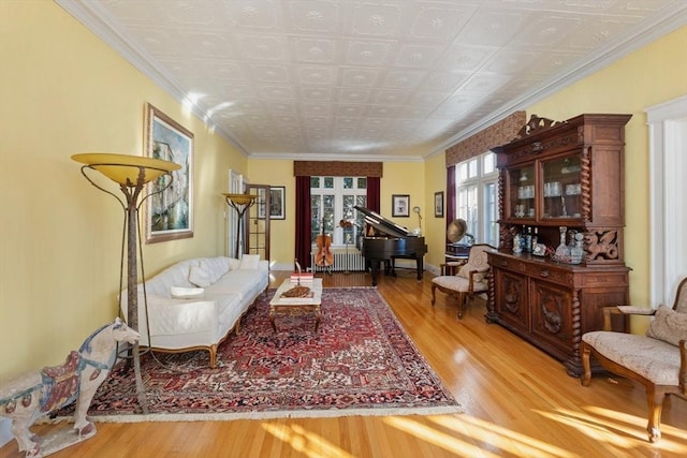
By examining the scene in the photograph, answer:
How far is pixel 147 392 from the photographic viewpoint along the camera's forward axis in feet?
8.48

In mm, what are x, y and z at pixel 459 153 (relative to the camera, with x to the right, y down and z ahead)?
(2219, -1432, 6395)

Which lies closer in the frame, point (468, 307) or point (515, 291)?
point (515, 291)

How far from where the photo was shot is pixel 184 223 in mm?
4520

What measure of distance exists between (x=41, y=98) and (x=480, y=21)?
10.9 feet

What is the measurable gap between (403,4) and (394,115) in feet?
9.03

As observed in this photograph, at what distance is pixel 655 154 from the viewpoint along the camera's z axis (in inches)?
111

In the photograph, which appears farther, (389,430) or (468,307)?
(468,307)

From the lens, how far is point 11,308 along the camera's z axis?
204 centimetres

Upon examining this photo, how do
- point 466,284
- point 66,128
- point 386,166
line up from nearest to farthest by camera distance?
point 66,128 < point 466,284 < point 386,166

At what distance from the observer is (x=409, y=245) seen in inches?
261

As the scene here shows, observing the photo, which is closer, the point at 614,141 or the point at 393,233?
the point at 614,141

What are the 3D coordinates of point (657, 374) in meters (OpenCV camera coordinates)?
(1.92, 0.89, 2.05)

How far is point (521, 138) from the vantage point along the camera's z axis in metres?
3.86

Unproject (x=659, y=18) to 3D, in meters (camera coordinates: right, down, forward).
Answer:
(2.50, -1.66, 2.65)

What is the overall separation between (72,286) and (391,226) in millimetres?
5248

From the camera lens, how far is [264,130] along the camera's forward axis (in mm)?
6195

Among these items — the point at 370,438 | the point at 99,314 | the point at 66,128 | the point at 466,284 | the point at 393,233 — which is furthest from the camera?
the point at 393,233

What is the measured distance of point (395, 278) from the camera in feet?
24.2

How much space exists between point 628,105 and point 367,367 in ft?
11.1

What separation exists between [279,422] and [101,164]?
2.06 m

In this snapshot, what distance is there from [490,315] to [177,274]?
3.87 metres

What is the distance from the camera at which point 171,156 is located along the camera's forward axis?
414 cm
